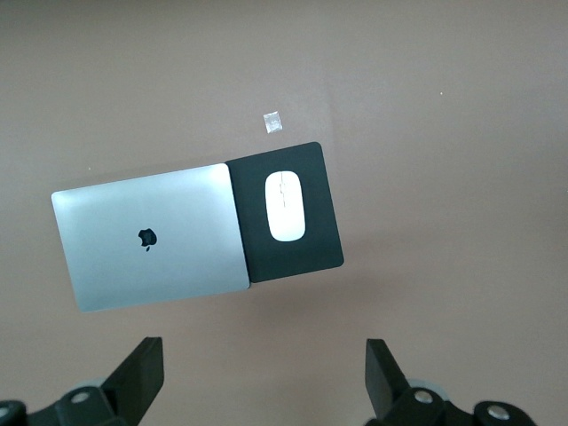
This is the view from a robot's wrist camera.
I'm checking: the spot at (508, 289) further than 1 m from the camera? No.
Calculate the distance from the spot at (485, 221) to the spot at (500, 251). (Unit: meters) Approx. 0.06 m.
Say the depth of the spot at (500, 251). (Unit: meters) Approx. 0.55 m.
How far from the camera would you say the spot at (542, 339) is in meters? Approx. 0.57 m.
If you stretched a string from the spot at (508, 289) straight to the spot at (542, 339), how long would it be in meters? Approx. 0.10 m.
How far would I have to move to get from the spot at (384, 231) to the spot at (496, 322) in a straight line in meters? Approx. 0.24 m.
